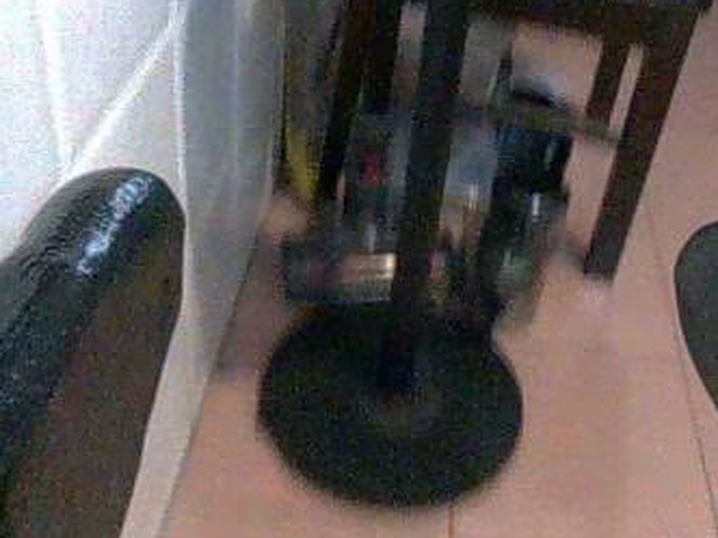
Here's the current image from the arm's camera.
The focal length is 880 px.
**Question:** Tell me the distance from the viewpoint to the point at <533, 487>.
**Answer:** approx. 0.910 meters

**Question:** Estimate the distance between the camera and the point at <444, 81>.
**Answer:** approx. 0.714 meters

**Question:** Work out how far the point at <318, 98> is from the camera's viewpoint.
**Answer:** approx. 1.099 meters

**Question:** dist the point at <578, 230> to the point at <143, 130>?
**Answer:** approx. 0.742 meters

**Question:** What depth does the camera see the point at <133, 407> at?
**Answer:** approx. 0.089 meters

